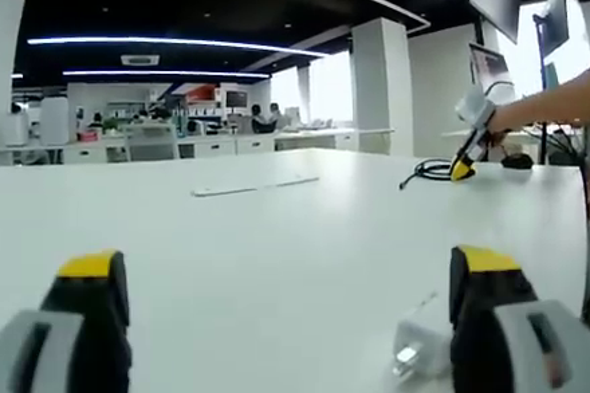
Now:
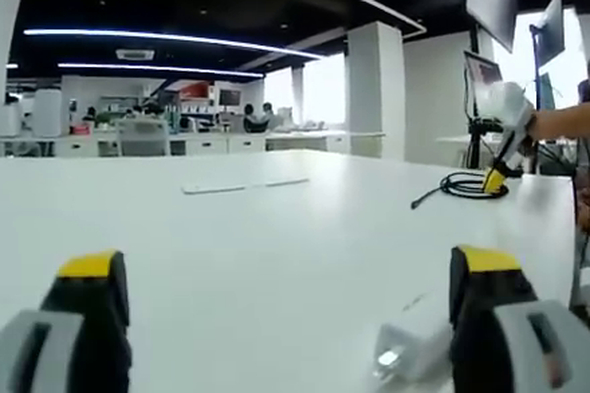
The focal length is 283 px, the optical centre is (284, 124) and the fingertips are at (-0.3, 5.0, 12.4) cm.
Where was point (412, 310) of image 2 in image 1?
[428, 306]
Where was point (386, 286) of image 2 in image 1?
[400, 283]
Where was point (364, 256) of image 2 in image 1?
[376, 254]
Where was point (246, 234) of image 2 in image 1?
[257, 234]
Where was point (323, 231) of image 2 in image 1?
[333, 231]
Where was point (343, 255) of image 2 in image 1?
[356, 253]
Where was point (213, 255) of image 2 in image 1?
[225, 257]
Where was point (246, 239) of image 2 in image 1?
[257, 240]
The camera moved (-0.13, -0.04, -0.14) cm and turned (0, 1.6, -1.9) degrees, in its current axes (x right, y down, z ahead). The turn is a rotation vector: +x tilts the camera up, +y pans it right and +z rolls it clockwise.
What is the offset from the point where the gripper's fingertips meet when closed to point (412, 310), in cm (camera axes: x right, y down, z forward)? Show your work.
In image 1: (428, 306)
Lens distortion: too large to triangulate
Depth ≈ 12.3 cm
Right of the camera ≈ 7.3 cm
Down from the camera ≈ 10.6 cm
Offset = (right, down, depth) − fingertips = (7.3, 10.6, 12.3) − (-0.3, 5.0, 12.4) = (7.6, 5.6, -0.1) cm
Between the fingers? no
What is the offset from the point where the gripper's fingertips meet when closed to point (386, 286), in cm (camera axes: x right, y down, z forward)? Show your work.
In image 1: (400, 283)
Lens distortion: too large to triangulate
Depth ≈ 20.4 cm
Right of the camera ≈ 8.8 cm
Down from the camera ≈ 14.0 cm
Offset = (right, down, depth) − fingertips = (8.8, 14.0, 20.4) − (-0.3, 5.0, 12.4) = (9.1, 9.0, 8.0) cm
Between the fingers? no
